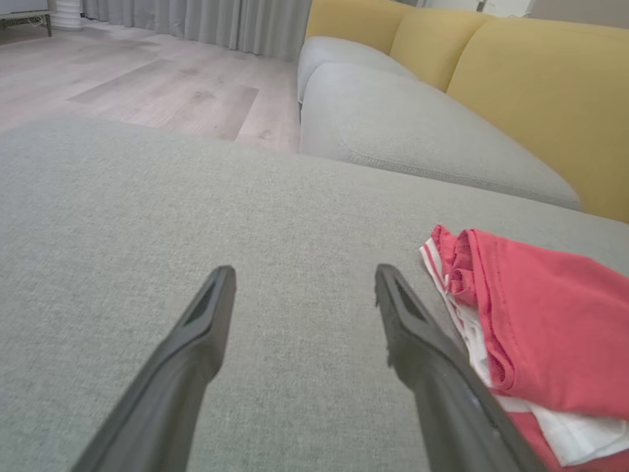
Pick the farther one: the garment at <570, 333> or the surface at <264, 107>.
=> The surface at <264, 107>.
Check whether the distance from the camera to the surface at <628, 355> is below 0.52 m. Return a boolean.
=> True
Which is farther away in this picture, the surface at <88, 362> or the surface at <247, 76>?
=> The surface at <247, 76>.
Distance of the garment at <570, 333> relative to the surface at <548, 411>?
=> 0.056 m.
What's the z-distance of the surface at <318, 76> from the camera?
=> 1.377 m.
